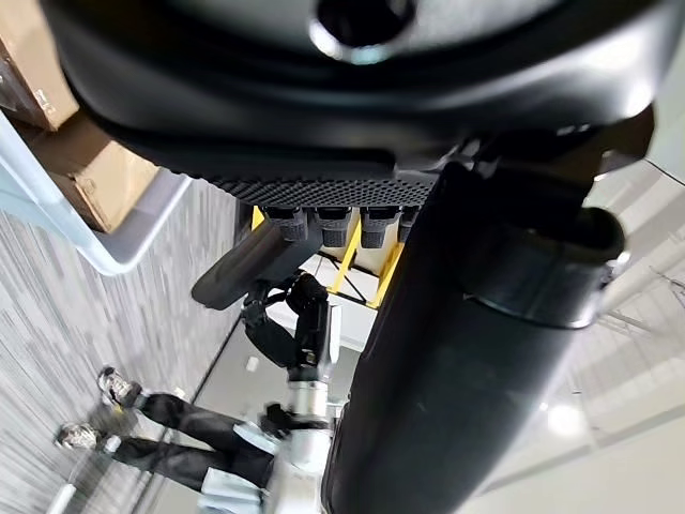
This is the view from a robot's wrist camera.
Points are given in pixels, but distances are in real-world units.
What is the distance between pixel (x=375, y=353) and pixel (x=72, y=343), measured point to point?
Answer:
168.9cm
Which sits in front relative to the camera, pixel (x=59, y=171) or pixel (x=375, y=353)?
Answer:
pixel (x=375, y=353)
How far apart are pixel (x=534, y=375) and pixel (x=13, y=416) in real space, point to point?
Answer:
170.7cm
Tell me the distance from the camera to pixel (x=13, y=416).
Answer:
111.1cm
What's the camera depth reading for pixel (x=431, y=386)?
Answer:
6.9cm
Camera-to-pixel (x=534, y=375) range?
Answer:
6.7cm
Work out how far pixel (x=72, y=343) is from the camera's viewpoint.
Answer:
128.7cm
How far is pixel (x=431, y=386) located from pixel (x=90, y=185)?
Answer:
64.6cm
